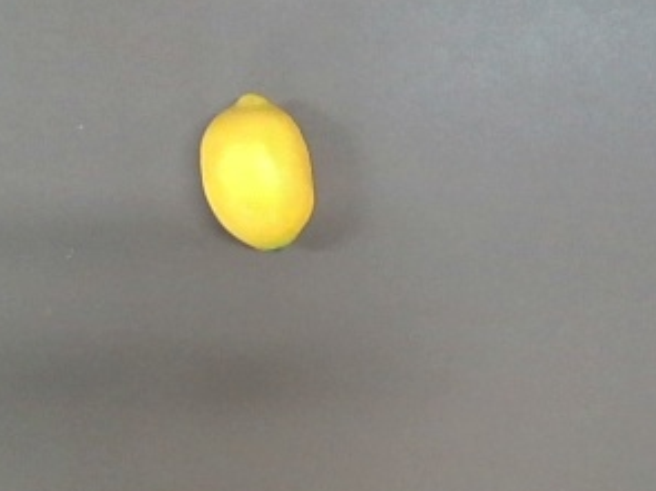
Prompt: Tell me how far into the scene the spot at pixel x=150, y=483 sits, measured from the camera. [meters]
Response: 0.592 meters or so.

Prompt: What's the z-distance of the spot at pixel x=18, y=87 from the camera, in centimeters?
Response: About 55.4 centimeters from the camera.

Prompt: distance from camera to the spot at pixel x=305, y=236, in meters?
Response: Maybe 0.554 meters.

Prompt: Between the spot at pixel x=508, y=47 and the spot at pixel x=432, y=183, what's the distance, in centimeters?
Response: Around 9.4 centimeters, point to point.

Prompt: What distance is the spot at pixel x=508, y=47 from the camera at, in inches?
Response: Estimated at 20.6 inches.

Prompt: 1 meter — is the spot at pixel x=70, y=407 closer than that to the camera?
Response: Yep

